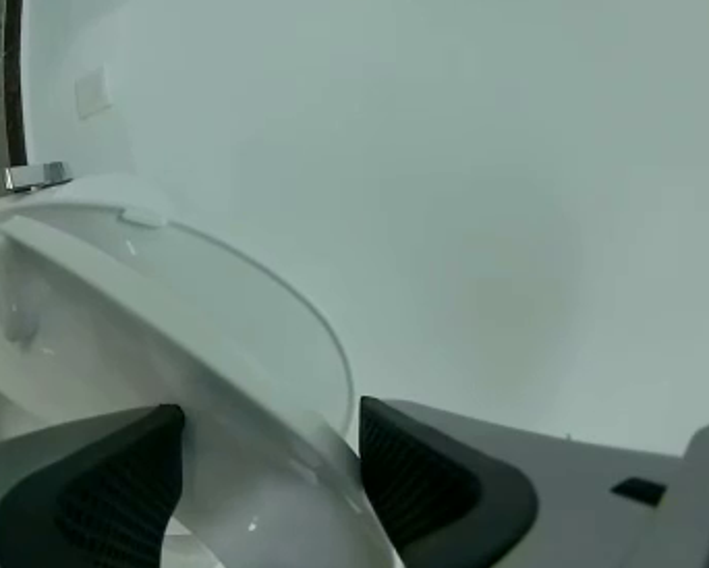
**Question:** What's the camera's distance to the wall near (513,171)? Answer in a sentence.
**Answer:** I'd say 44cm.

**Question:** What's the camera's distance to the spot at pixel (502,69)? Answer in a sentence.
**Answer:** I'd say 40cm.

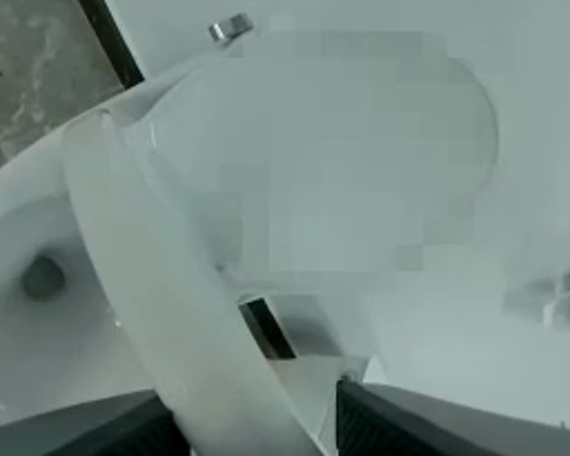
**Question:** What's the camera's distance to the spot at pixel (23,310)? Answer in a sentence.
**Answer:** I'd say 47cm.

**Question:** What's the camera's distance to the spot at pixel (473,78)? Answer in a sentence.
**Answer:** I'd say 32cm.

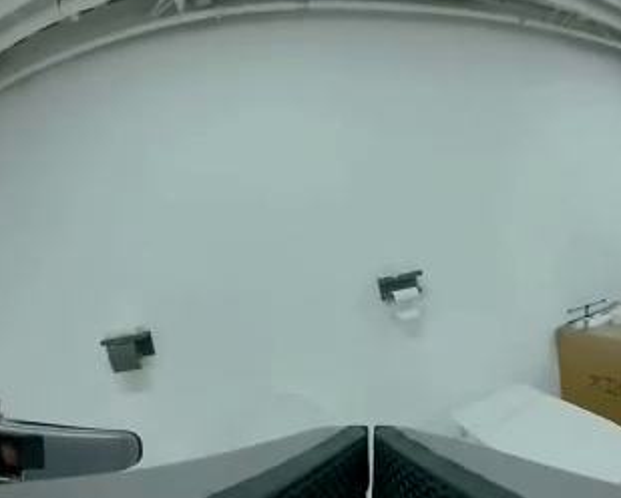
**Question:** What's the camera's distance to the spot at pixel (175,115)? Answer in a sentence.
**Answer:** I'd say 132cm.

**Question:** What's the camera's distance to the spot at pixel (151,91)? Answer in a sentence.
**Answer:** I'd say 134cm.

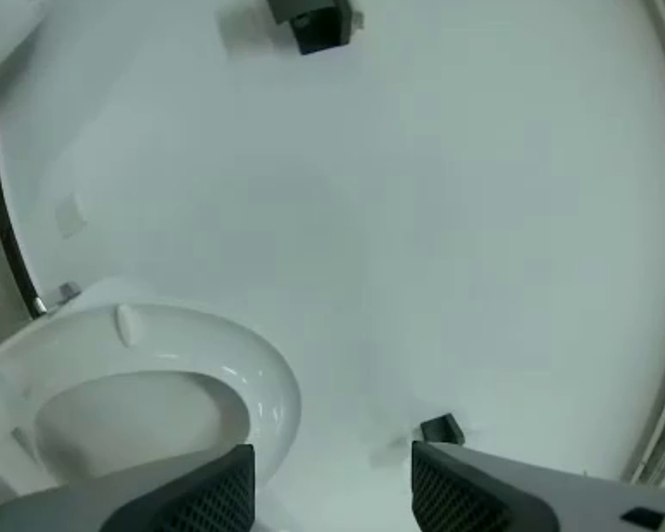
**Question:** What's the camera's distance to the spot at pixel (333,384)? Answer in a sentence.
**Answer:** I'd say 61cm.

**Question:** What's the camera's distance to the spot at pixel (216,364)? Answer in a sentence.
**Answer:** I'd say 28cm.

